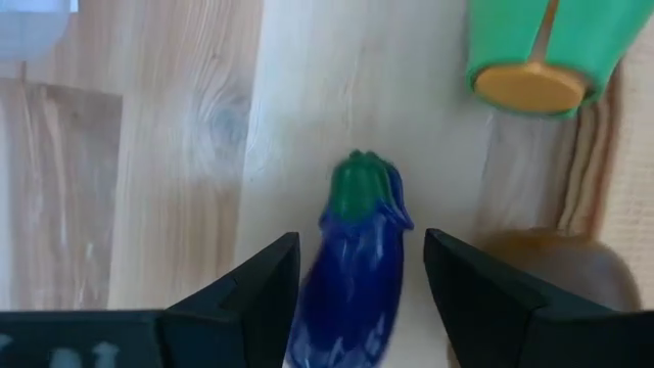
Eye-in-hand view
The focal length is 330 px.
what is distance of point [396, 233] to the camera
10.4 cm.

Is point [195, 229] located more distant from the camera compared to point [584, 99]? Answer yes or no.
Yes.

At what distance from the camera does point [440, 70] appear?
11.8 cm.

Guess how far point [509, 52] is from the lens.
8.3 cm.

